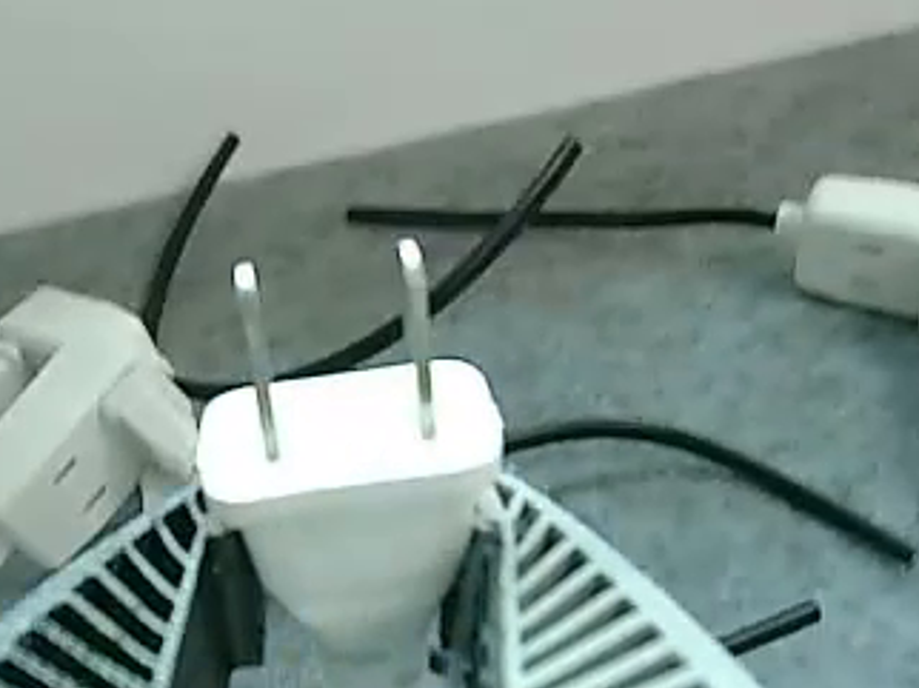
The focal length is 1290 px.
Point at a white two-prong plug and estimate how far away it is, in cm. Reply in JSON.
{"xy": [355, 475], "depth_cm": 11.1}
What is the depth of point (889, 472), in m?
0.300
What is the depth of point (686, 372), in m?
0.335
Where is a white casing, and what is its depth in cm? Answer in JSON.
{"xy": [869, 238], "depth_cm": 33.4}
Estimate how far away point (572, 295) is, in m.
0.367
